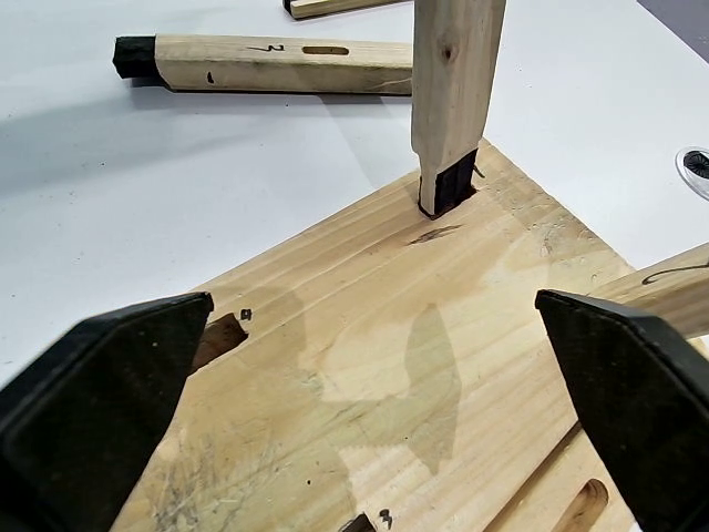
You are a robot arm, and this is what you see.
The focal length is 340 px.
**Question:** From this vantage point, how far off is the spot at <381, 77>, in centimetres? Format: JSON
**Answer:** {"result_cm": 24.0}

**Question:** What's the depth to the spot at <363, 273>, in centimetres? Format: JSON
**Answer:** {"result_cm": 15.9}

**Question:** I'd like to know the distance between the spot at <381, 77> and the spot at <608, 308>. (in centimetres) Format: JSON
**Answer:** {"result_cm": 23.1}

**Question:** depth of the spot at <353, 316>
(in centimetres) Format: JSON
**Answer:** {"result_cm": 15.0}

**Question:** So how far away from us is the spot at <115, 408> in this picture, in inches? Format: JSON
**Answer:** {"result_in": 2.5}

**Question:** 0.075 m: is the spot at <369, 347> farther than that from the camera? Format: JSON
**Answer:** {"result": true}

